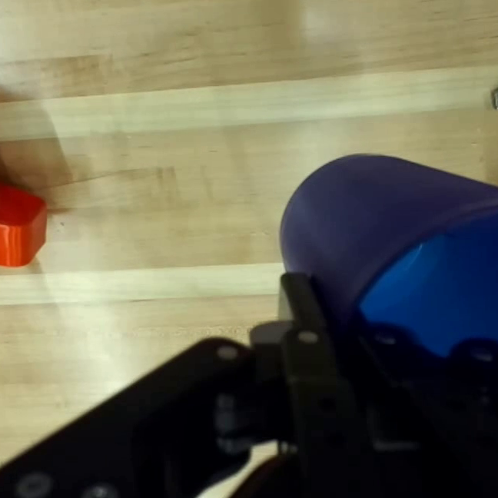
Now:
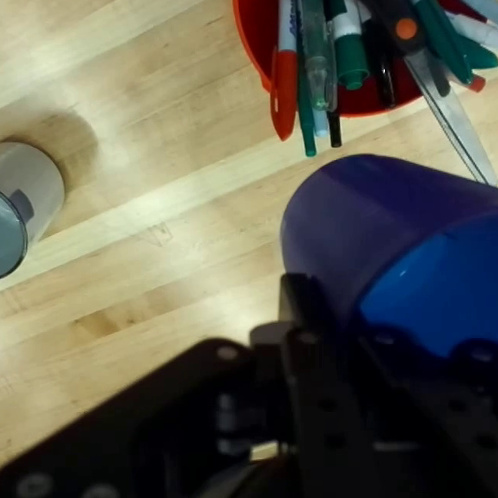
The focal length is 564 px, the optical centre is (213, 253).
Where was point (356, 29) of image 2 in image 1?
out of view
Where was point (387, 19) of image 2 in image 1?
out of view
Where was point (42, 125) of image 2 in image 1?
out of view
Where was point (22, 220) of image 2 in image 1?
out of view
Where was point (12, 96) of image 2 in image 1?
out of view
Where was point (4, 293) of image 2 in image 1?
out of view
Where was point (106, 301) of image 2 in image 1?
out of view
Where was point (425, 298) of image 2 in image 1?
moved
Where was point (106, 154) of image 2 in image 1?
out of view
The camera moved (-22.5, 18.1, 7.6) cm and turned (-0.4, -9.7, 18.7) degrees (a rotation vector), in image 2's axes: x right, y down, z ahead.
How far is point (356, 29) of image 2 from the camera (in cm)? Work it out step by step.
Same point in image 1: out of view, so can't triangulate
Depth ≈ 31.5 cm
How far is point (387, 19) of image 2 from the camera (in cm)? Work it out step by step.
Same point in image 1: out of view, so can't triangulate
Depth ≈ 29.9 cm
